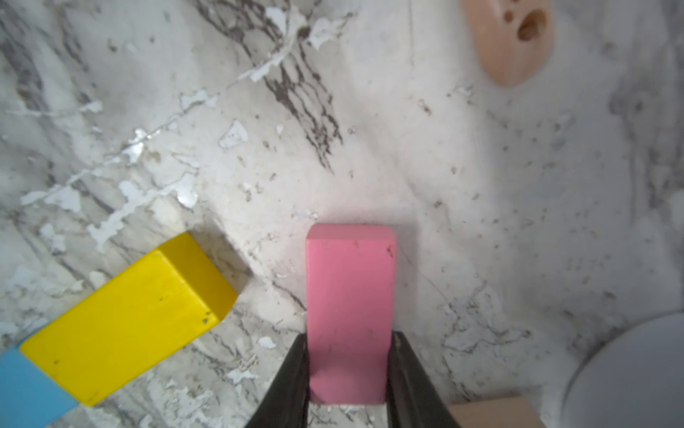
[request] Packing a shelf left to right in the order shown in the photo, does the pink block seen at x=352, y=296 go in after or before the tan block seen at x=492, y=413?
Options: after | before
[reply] before
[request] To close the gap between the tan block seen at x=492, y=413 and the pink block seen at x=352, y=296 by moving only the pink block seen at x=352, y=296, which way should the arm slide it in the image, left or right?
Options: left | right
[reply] right
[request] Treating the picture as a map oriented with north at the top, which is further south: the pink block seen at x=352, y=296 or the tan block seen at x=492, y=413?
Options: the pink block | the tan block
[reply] the tan block
